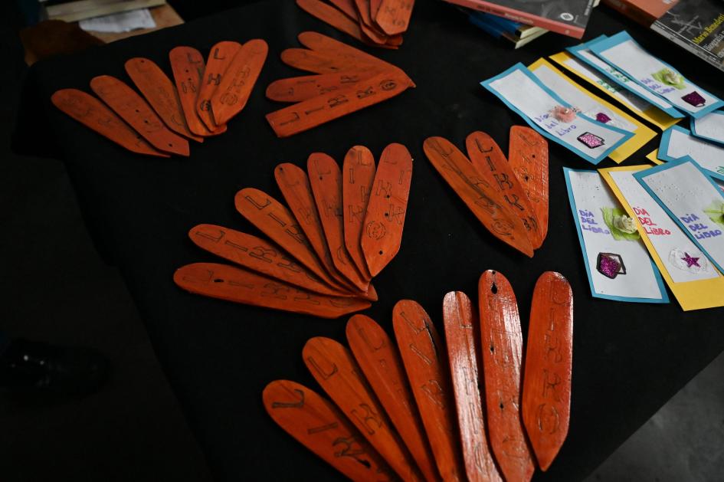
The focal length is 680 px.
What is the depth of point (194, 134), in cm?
69.0
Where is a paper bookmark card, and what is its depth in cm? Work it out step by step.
Location: (555, 115)
Endpoints: (494, 77), (612, 150)
Size in pixels = √((612 - 494)² + (150 - 77)²) = 139 px
Real size ≈ 15.0 cm
Depth = focal length · real size / size in pixels = 680 · 15.0 / 139 = 73.4 cm
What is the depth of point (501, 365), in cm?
55.5
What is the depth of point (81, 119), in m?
0.695
